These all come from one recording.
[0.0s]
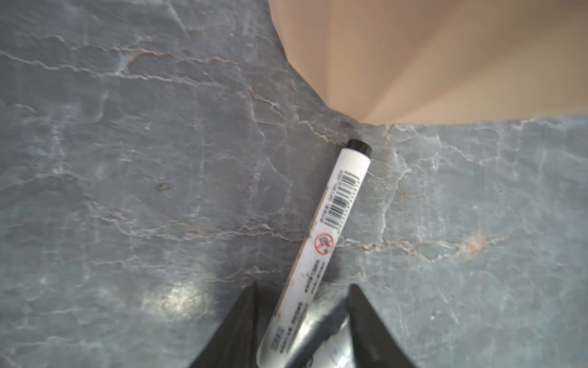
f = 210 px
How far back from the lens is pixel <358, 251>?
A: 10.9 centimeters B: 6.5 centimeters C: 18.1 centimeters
A
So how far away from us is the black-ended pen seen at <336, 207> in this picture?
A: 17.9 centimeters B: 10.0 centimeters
B
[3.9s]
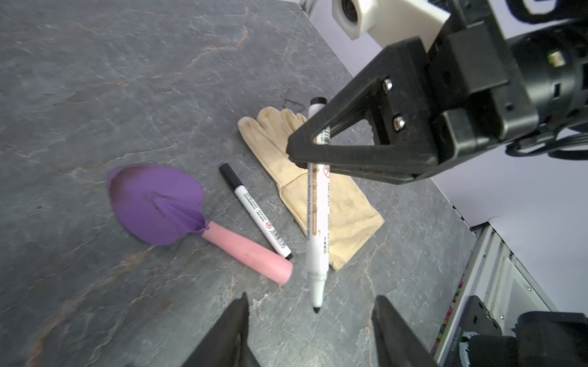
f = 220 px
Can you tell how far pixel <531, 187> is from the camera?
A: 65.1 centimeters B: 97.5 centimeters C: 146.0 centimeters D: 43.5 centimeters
D
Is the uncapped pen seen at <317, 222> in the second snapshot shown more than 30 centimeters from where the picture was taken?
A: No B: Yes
A
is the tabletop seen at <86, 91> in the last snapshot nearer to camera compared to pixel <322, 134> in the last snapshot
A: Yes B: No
B
